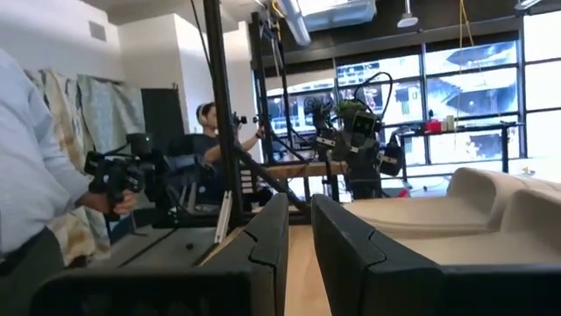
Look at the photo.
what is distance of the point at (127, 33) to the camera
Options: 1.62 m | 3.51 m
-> 3.51 m
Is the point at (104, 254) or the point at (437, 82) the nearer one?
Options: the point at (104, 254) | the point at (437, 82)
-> the point at (104, 254)
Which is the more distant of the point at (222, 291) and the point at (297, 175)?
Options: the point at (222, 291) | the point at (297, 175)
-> the point at (297, 175)
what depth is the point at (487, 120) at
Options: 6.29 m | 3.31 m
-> 3.31 m
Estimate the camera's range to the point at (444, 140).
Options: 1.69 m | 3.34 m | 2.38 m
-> 3.34 m
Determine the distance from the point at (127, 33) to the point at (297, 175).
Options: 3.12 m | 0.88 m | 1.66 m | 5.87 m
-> 3.12 m
